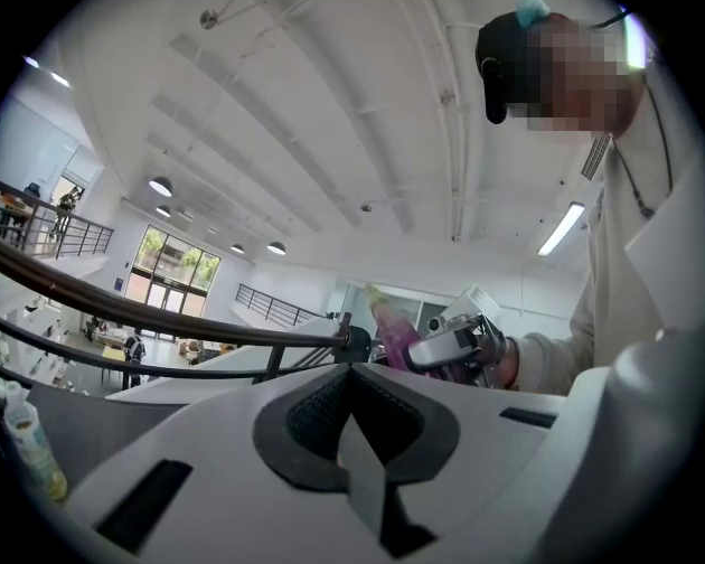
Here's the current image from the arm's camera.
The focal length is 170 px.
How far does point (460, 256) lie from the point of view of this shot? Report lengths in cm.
326.9

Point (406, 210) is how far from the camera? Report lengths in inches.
132.4

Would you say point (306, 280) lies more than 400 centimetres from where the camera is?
Yep.

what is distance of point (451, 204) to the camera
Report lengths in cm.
240.2

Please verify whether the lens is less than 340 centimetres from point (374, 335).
Nope.

